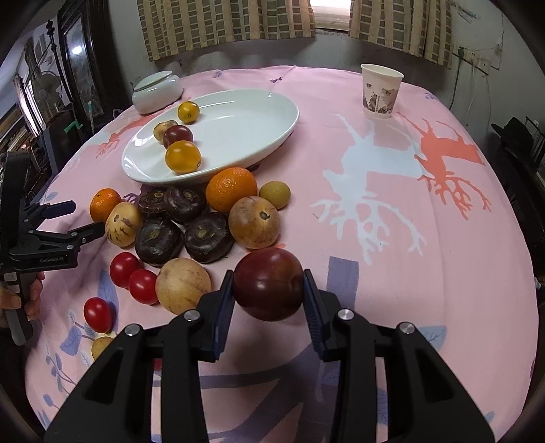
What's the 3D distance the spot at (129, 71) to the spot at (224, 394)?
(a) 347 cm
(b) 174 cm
b
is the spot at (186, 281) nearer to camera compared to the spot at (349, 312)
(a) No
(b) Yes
a
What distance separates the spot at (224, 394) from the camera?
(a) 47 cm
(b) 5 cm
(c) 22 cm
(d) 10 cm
d
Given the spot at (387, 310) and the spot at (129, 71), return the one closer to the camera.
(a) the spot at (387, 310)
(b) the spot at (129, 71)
a
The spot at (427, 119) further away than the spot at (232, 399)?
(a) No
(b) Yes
b
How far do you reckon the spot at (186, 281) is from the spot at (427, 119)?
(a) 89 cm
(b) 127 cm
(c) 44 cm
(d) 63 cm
c
